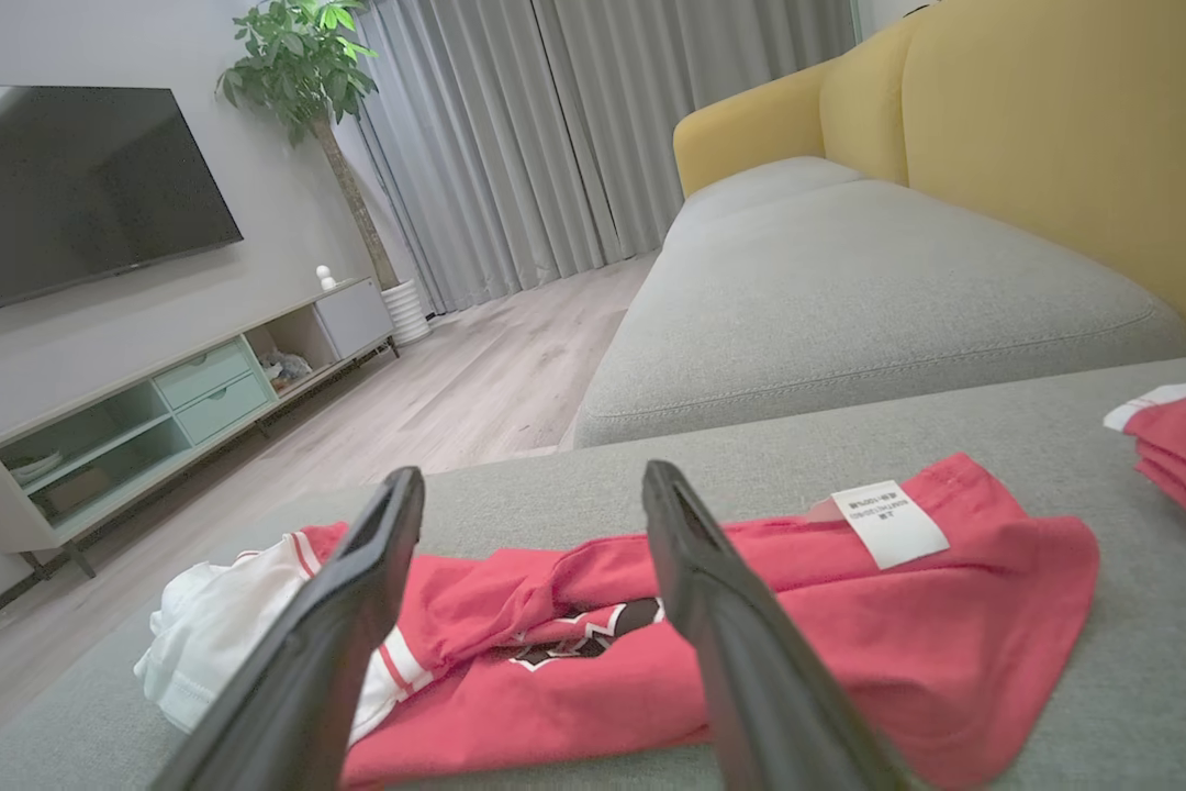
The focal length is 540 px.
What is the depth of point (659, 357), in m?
0.638
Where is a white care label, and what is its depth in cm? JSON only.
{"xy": [898, 531], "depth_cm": 19.4}
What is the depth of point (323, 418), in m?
2.516
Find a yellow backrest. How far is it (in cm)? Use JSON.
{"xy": [1054, 102], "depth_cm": 59.1}
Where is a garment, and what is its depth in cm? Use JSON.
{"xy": [942, 633], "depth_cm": 17.1}
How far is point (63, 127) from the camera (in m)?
2.002
